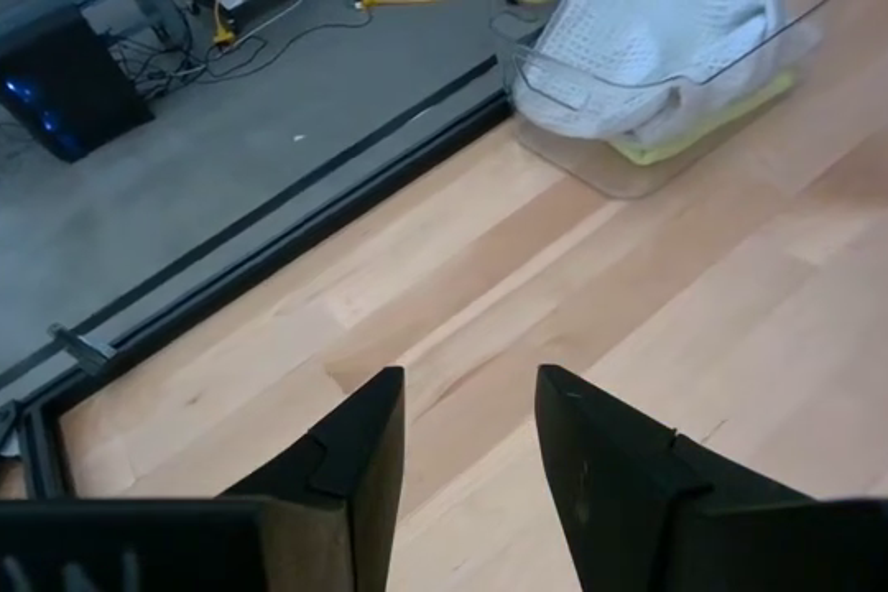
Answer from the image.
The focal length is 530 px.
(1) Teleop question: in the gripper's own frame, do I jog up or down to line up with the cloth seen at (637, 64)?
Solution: up
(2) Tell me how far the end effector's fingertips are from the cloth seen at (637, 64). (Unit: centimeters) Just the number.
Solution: 42.2
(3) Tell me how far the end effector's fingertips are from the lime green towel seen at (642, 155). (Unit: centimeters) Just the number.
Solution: 38.0
